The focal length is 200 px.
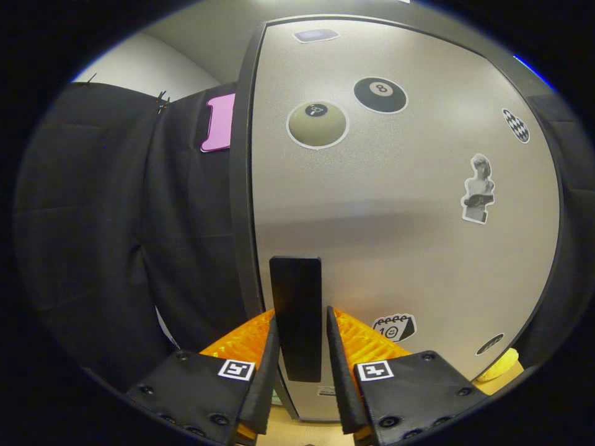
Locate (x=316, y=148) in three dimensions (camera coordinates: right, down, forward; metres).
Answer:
(0.013, -0.062, 0.137)

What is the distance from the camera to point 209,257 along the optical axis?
800 mm

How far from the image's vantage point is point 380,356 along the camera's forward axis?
0.067m

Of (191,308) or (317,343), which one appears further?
(191,308)

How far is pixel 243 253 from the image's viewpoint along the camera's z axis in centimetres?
14.7

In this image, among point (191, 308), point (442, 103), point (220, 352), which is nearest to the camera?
point (220, 352)

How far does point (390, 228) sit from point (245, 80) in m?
0.205

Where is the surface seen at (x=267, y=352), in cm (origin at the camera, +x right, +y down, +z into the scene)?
(-1.5, 7.1, 7.7)

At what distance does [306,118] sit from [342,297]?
0.159 m

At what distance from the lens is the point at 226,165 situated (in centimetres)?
80.0

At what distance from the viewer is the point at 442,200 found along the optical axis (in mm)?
122

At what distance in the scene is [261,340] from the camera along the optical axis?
0.293 feet

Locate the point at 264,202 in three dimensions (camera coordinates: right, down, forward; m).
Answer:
(-0.024, -0.018, 0.146)

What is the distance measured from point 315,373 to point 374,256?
12.0cm

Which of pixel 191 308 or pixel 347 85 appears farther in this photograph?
pixel 191 308

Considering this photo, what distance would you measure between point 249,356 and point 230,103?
1085 mm

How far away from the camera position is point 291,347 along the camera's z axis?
11.5cm

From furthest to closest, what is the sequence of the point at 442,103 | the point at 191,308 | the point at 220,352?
the point at 191,308
the point at 442,103
the point at 220,352

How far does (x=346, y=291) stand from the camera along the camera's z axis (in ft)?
0.454

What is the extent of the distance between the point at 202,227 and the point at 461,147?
880 mm

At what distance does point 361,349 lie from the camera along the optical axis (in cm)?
7.6

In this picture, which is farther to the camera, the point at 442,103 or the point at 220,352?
the point at 442,103

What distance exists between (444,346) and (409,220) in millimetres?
167
